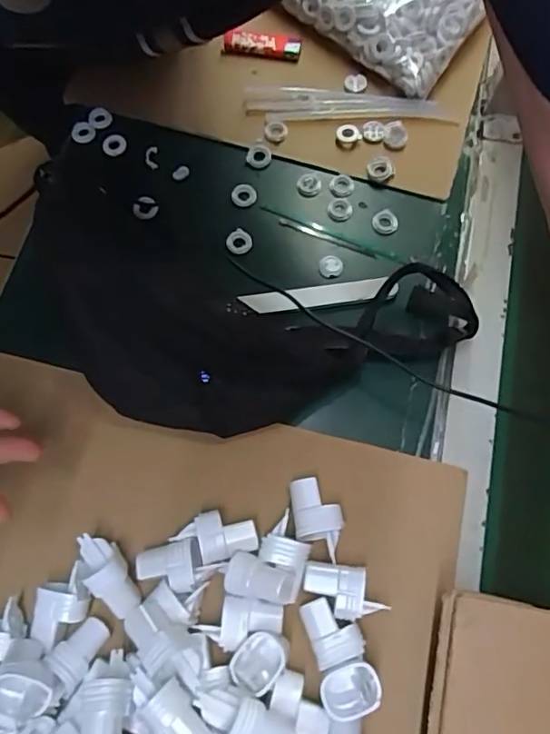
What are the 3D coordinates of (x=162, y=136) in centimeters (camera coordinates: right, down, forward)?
(-11.3, -23.2, 55.6)

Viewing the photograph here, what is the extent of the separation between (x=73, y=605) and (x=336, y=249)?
0.364m

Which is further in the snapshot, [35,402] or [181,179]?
[181,179]

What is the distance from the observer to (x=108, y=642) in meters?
0.394

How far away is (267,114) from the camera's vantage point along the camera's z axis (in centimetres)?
56.0

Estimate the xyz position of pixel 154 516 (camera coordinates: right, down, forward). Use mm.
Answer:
(-93, 115, 426)

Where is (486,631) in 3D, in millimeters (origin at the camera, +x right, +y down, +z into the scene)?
(135, 168, 351)

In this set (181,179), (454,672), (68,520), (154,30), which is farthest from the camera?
(181,179)

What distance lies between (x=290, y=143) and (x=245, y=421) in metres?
0.294

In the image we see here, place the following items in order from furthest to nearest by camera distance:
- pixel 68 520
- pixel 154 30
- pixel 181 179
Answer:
pixel 181 179 > pixel 68 520 > pixel 154 30

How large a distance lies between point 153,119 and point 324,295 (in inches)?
10.28

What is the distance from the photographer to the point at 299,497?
42.2cm

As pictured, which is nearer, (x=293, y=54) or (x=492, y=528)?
(x=492, y=528)

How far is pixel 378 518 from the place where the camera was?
433 mm

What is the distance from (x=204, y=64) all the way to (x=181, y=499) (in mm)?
452

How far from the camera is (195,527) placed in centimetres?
40.4

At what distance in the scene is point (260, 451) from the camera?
43.9 cm

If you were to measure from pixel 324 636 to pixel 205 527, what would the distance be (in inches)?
4.41

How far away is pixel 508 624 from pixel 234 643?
0.180 meters

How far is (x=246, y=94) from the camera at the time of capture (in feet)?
1.884

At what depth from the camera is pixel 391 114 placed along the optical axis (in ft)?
1.822

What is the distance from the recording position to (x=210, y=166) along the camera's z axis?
0.546m

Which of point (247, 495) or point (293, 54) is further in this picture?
point (293, 54)
